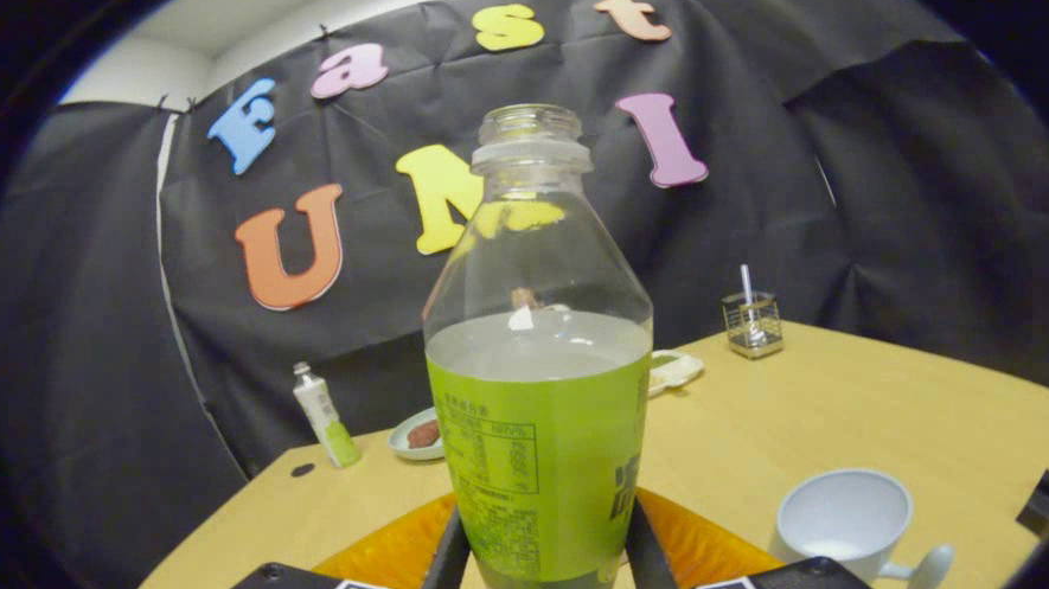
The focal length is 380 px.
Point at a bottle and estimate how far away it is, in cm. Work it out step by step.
Position in the image: (536, 312)
Edge pixels: (427, 363), (647, 363)
Apparent size = 647 - 427 = 220 px
Physical size: about 5.6 cm
Distance = focal length * physical size / apparent size = 380 * 5.6 / 220 = 9.7 cm
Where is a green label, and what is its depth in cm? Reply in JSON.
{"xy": [542, 436], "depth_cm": 8.7}
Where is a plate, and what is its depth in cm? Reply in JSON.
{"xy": [421, 454], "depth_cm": 50.8}
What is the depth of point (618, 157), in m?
0.734
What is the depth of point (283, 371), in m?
0.723
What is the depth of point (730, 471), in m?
0.300
